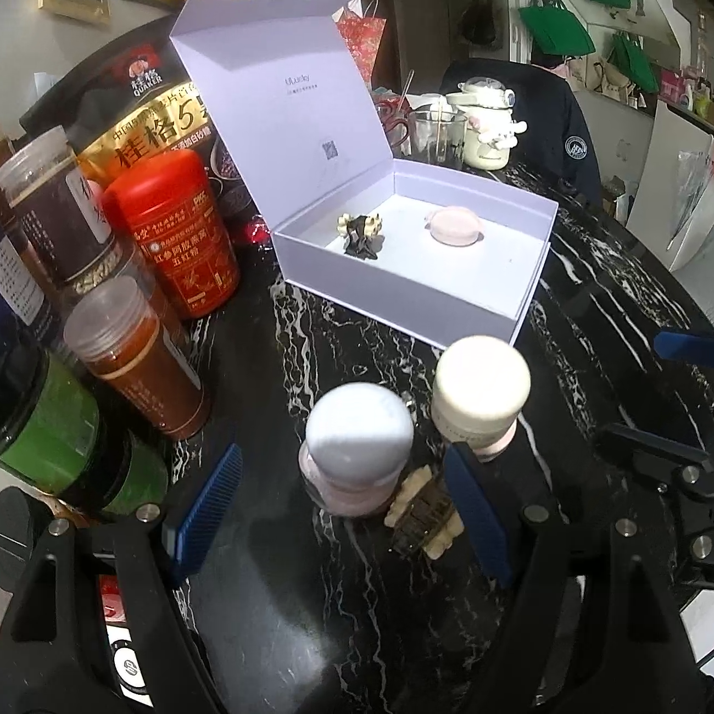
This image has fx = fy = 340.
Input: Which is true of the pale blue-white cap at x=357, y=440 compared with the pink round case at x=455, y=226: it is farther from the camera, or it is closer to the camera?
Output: closer
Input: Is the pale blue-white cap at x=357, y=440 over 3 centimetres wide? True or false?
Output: true
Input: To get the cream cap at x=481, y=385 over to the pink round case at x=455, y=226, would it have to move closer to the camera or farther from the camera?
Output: farther
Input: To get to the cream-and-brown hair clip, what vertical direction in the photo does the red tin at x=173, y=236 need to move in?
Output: down
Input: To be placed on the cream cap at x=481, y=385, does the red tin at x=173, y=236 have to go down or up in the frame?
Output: down
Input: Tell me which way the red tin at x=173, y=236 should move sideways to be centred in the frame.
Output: right
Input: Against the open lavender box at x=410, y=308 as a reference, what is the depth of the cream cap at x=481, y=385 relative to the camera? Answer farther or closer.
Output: closer
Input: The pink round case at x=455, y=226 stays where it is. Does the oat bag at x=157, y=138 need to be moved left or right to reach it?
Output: right
